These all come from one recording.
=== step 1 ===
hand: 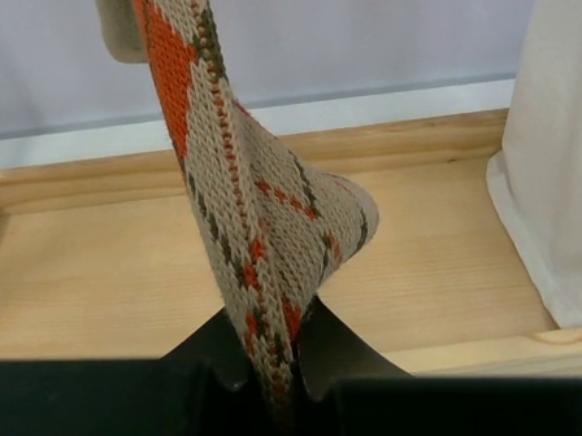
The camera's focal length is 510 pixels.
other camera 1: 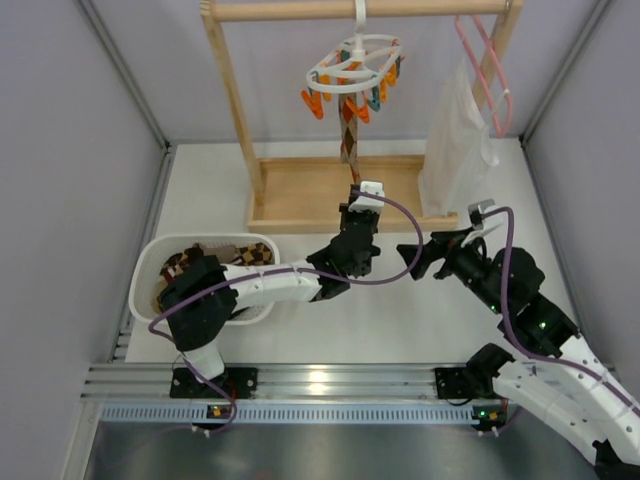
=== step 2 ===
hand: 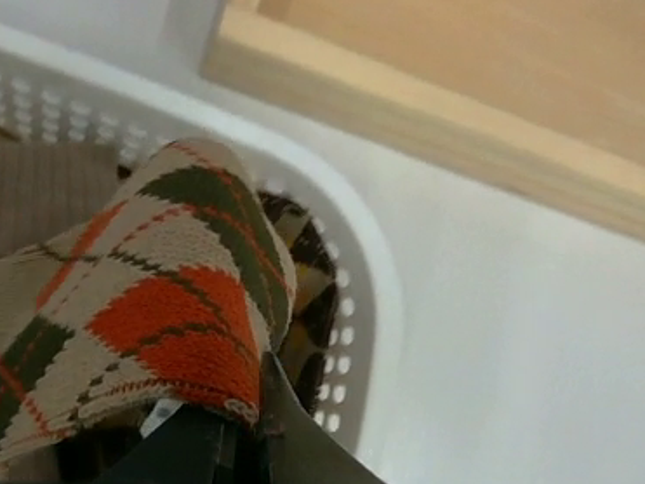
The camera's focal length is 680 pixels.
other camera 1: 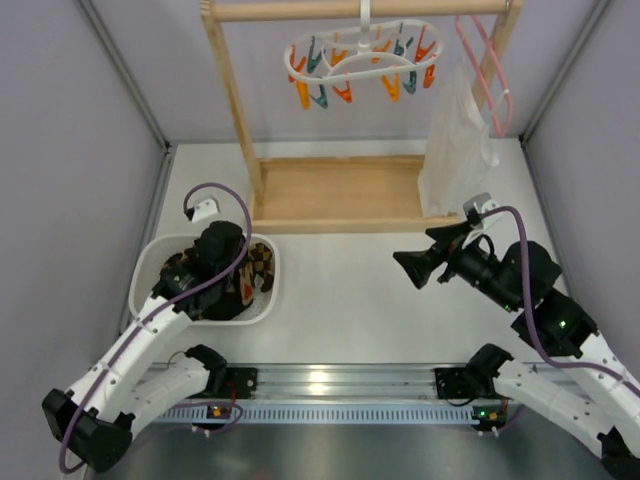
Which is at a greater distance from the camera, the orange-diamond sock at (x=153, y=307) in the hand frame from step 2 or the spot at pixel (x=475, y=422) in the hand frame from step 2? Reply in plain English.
It would be the spot at pixel (x=475, y=422) in the hand frame from step 2.

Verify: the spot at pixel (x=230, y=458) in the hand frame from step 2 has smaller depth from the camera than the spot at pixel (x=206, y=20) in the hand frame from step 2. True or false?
True

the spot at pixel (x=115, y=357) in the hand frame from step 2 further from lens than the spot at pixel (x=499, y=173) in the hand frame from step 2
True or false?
False

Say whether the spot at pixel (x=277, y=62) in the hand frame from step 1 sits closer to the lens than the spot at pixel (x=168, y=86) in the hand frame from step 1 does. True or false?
False

